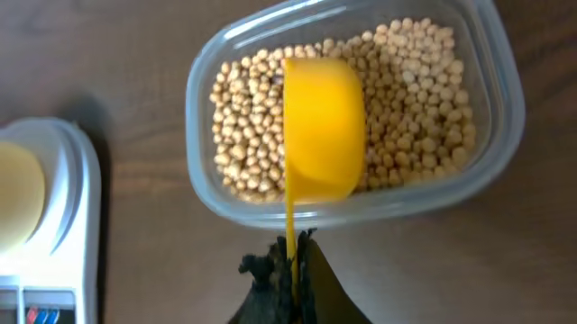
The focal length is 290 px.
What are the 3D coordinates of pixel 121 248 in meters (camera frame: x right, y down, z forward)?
(-0.148, 0.080, 0.262)

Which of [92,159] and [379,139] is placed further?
[92,159]

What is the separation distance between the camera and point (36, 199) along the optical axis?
0.239 meters

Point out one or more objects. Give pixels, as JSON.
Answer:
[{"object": "yellow scoop", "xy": [323, 126]}]

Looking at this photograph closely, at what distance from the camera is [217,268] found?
22.8 cm

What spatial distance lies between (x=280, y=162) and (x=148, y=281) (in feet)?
0.570

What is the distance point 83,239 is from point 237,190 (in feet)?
0.588

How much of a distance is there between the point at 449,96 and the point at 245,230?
163 mm

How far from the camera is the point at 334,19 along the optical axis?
0.162 meters

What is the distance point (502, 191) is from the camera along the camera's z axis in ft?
0.571

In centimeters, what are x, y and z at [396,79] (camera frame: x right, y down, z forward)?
(6.2, -4.5, 16.3)

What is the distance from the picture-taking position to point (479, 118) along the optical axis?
13.4cm

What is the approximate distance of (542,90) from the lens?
17.6 centimetres

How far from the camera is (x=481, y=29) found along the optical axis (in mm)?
128

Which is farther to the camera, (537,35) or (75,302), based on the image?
(75,302)

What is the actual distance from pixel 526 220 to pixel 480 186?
80 mm

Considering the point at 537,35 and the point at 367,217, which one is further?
the point at 537,35

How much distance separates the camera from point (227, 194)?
159mm
